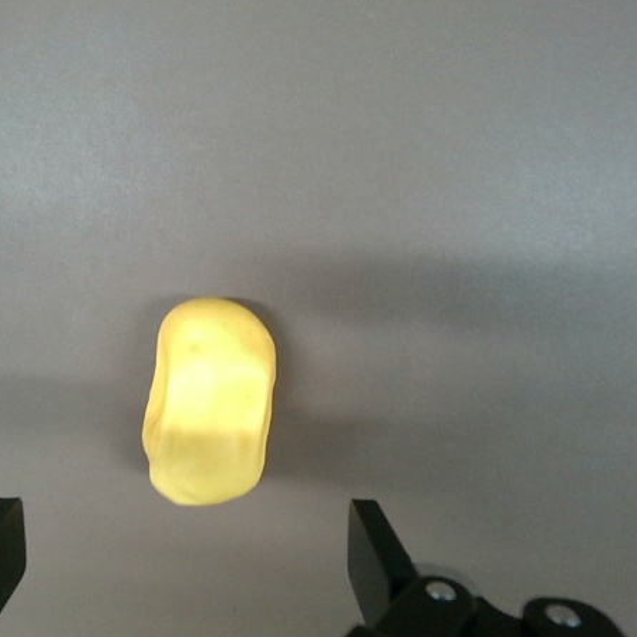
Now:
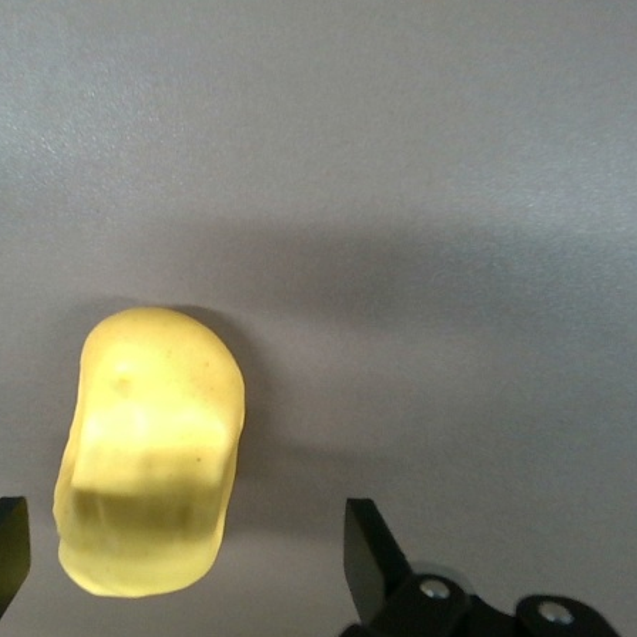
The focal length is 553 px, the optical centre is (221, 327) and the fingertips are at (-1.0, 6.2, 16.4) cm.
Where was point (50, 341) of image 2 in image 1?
[130, 330]
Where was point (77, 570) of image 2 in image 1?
[165, 484]
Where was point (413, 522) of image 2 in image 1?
[422, 481]
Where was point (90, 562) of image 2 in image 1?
[174, 477]
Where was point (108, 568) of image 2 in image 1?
[188, 480]
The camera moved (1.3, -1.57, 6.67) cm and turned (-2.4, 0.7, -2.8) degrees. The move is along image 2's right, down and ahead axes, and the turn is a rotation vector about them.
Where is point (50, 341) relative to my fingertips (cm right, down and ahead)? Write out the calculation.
In image 1: (130, 330)
Lens distortion: small
Without the rotation = (130, 330) rotated by (2.4, -0.7, 2.8) degrees = (123, 302)
Parallax in x = 123 - 50 = 73 px
Pixels from centre = 123 - 221 = -98 px
Depth = (focal length * move right - pixels from centre * move ahead) / parallax = (553 * 1.3 - (-98) * 6.67) / 73 = (718.9 - (-653.66)) / 73 = 1372.56 / 73 = 18.8 cm
Right of the camera = (x - centre x) * depth / focal length = (50 - 221) * 18.8 / 553 = -5.8 cm
Down from the camera = (y - centre y) * depth / focal length = (341 - 327) * 18.8 / 553 = 0.5 cm
Offset = (right, down, depth) - fingertips = (-5.8, 0.5, 18.8) - (-1.0, 6.2, 16.4) = (-4.8, -5.7, 2.4) cm
Between the fingers? no
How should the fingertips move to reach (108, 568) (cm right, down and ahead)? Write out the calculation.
In image 1: (188, 480)
Lens distortion: small
Without the rotation = (188, 480) rotated by (2.4, -0.7, 2.8) degrees = (175, 454)
Parallax in y = 454 - 568 = -114 px
Pixels from centre = 454 - 327 = 127 px
Depth = (focal length * move down - pixels from centre * move ahead) / parallax = (553 * (-1.57) - 127 * 6.67) / (-114) = (-868.21 - 847.09) / (-114) = -1715.3 / (-114) = 15.0 cm
Right of the camera = (x - centre x) * depth / focal length = (108 - 221) * 15.0 / 553 = -3.1 cm
Down from the camera = (y - centre y) * depth / focal length = (568 - 327) * 15.0 / 553 = 6.5 cm
Offset = (right, down, depth) - fingertips = (-3.1, 6.5, 15.0) - (-1.0, 6.2, 16.4) = (-2.1, 0.3, -1.4) cm
Between the fingers? maybe
